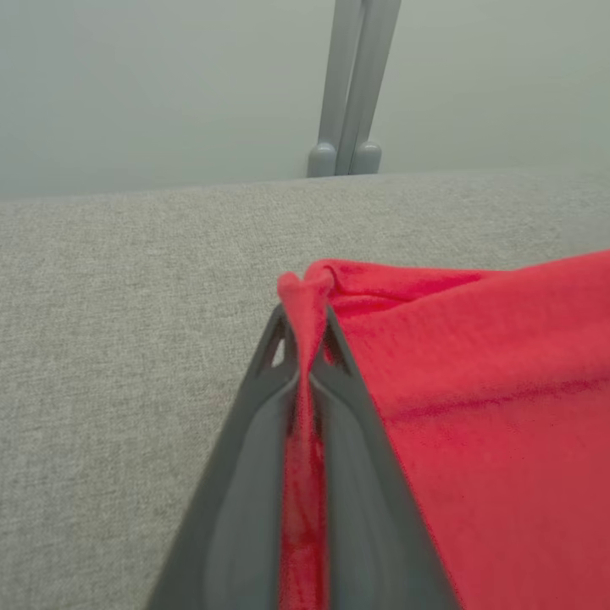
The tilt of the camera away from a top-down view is 43 deg.
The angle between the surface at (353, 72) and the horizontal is 88 deg.
